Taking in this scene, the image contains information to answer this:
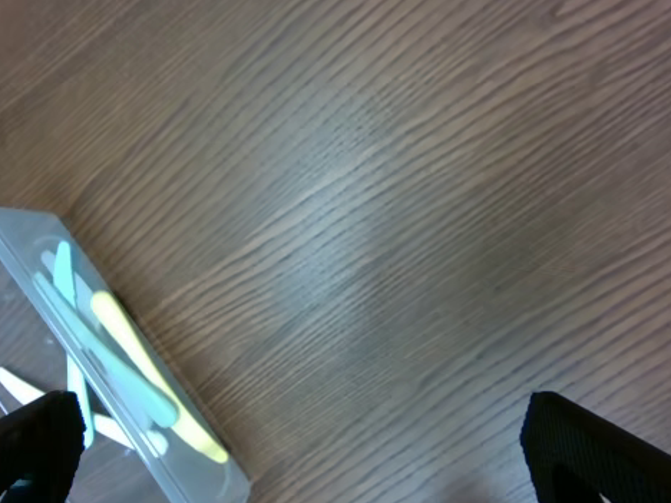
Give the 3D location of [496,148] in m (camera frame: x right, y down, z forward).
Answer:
(0.113, -0.073, 0.339)

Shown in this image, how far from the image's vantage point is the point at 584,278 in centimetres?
33.8

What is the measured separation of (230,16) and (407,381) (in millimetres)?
313

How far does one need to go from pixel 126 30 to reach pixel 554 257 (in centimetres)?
37.4

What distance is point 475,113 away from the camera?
339mm

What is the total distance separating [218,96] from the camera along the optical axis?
0.36 meters

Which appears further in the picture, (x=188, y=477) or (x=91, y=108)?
(x=91, y=108)

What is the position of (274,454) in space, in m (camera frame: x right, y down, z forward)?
(-0.050, 0.165, 0.376)

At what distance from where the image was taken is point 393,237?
352mm

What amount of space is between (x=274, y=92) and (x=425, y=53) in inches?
4.49

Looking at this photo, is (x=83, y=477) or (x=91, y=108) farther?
(x=83, y=477)

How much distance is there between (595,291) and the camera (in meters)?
0.34

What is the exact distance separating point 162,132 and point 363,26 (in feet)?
0.58

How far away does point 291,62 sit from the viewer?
35.1 cm

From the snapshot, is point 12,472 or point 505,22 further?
point 505,22

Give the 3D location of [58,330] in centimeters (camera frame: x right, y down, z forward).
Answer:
(-17.9, 5.1, 28.5)

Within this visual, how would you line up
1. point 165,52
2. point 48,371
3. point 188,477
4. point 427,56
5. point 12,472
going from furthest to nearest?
point 48,371, point 165,52, point 427,56, point 188,477, point 12,472

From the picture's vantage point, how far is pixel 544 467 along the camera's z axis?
0.298 feet

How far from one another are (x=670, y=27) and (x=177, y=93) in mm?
349

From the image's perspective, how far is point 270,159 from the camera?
35.9 centimetres

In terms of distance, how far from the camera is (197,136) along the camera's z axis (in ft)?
1.20

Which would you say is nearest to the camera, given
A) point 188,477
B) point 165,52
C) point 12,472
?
point 12,472

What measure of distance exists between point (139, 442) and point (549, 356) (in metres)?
0.29
